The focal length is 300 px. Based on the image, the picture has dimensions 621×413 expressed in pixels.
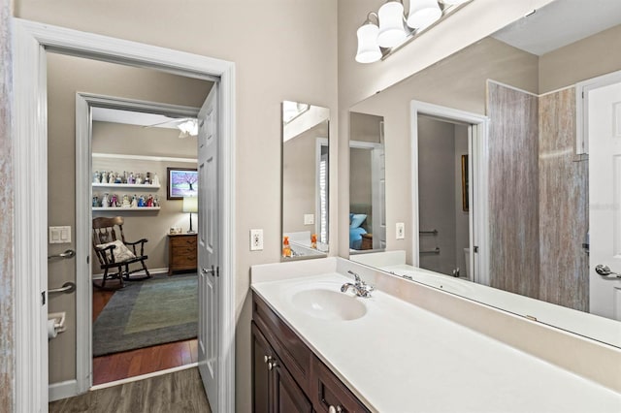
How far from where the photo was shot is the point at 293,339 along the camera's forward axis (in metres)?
1.09

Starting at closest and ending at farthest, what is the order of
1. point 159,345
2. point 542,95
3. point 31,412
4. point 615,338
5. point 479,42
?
1. point 615,338
2. point 542,95
3. point 479,42
4. point 31,412
5. point 159,345

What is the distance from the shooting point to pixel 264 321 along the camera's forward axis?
1436 mm

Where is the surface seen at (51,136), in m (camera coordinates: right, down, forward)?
(-1.77, -0.48, 2.03)

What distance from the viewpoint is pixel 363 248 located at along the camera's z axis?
1.72 meters

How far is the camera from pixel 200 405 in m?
1.97

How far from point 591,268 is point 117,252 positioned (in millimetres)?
5350

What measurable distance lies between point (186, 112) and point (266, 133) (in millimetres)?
1218

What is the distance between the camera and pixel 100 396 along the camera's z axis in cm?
207

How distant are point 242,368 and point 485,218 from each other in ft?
4.79

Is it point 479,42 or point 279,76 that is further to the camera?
point 279,76

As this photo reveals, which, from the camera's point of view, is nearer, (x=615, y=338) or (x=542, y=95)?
(x=615, y=338)

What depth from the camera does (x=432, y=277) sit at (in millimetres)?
1265

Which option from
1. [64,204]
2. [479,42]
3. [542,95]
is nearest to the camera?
[542,95]

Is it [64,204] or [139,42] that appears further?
[64,204]

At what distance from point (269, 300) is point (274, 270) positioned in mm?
343

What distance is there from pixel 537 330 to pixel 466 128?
71cm

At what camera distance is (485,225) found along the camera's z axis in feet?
3.50

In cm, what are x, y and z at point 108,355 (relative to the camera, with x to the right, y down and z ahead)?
(-176, 129, 258)

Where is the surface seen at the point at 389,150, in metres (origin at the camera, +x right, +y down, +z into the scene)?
(0.41, -0.29, 1.54)

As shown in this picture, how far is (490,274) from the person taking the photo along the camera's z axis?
1.04 meters

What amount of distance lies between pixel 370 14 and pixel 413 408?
1698 millimetres

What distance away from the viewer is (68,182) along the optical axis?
205 centimetres
